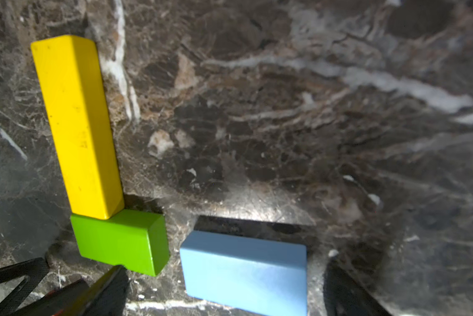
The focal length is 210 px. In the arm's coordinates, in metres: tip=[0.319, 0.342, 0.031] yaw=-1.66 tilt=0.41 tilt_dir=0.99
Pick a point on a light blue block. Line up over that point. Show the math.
Light blue block: pixel (242, 273)
Spot straight below the gripper: (227, 268)
Error right in the picture ≈ 0.007 m
Error up in the picture ≈ -0.001 m
Picture right, in the arm's axes = (cos(yaw), sin(yaw)) = (cos(-1.66), sin(-1.66)) = (-0.089, -0.996)
Picture up, in the arm's axes = (-sin(yaw), cos(yaw)) = (0.996, -0.089)
Move = error right × picture right + error up × picture up = 0.007 × (-0.089, -0.996) + (-0.001) × (0.996, -0.089) = (-0.002, -0.007) m
Goal = tip + move = (0.319, 0.342) + (-0.002, -0.007) = (0.317, 0.335) m
Length of the move = √((-0.002)² + (-0.007)²) = 0.007 m
Lined up before the move (within 0.02 m)? 0.007 < 0.02, so yes
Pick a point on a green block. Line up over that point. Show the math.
Green block: pixel (126, 240)
Spot straight below the gripper: (227, 268)
Error right in the picture ≈ -0.059 m
Error up in the picture ≈ -0.001 m
Picture right, in the arm's axes = (cos(yaw), sin(yaw)) = (cos(-1.66), sin(-1.66)) = (-0.089, -0.996)
Picture up, in the arm's axes = (-sin(yaw), cos(yaw)) = (0.996, -0.089)
Move = error right × picture right + error up × picture up = -0.059 × (-0.089, -0.996) + (-0.001) × (0.996, -0.089) = (0.004, 0.059) m
Goal = tip + move = (0.319, 0.342) + (0.004, 0.059) = (0.323, 0.401) m
Length of the move = √(0.004² + 0.059²) = 0.059 m
Lined up before the move (within 0.02 m)? 0.059 ≥ 0.02, so no
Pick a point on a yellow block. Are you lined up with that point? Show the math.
Yellow block: pixel (66, 58)
Spot straight below the gripper: (227, 268)
Error right in the picture ≈ -0.080 m
Error up in the picture ≈ 0.086 m
Picture right, in the arm's axes = (cos(yaw), sin(yaw)) = (cos(-1.66), sin(-1.66)) = (-0.089, -0.996)
Picture up, in the arm's axes = (-sin(yaw), cos(yaw)) = (0.996, -0.089)
Move = error right × picture right + error up × picture up = -0.080 × (-0.089, -0.996) + 0.086 × (0.996, -0.089) = (0.093, 0.072) m
Goal = tip + move = (0.319, 0.342) + (0.093, 0.072) = (0.412, 0.414) m
Length of the move = √(0.093² + 0.072²) = 0.118 m
Lined up (within 0.02 m)? 0.118 ≥ 0.02, so no
